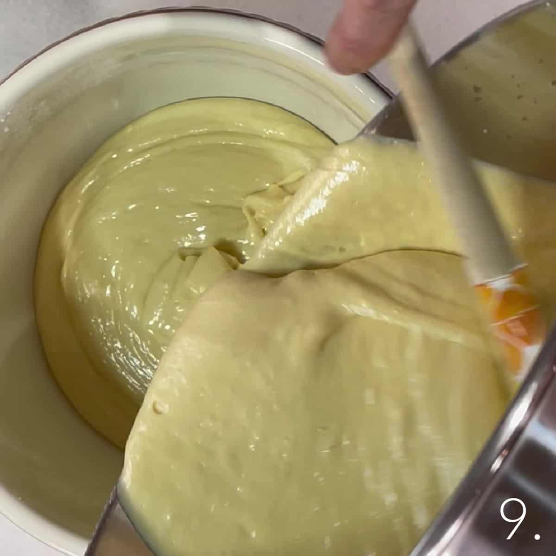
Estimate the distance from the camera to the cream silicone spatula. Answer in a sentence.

The estimated depth of the cream silicone spatula from the camera is 401 mm.

